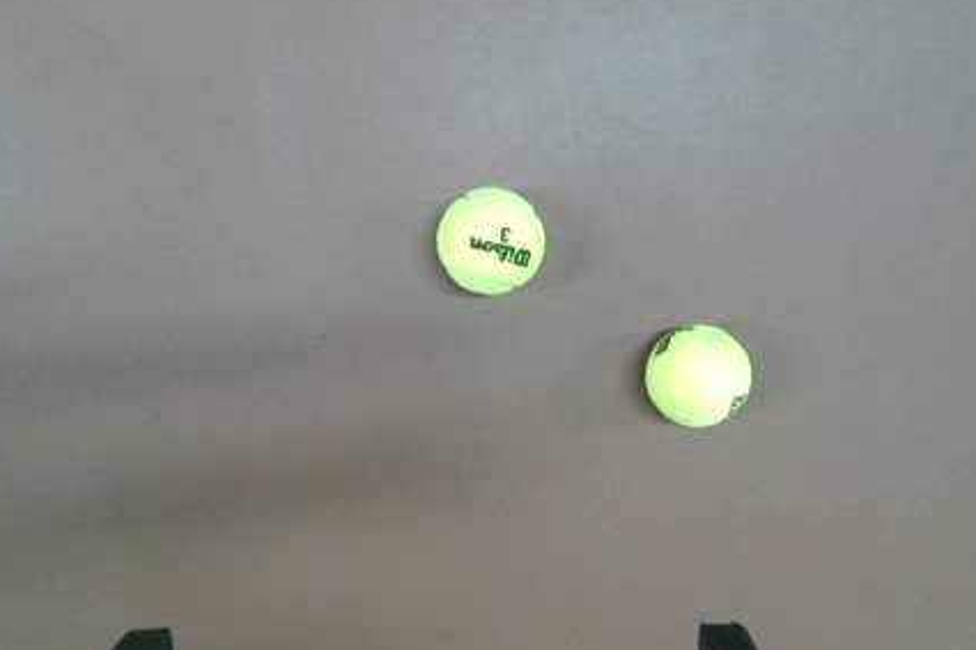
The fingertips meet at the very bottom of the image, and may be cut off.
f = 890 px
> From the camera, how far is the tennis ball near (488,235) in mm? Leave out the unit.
546
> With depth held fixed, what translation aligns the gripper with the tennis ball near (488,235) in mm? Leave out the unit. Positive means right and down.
[9, -66]
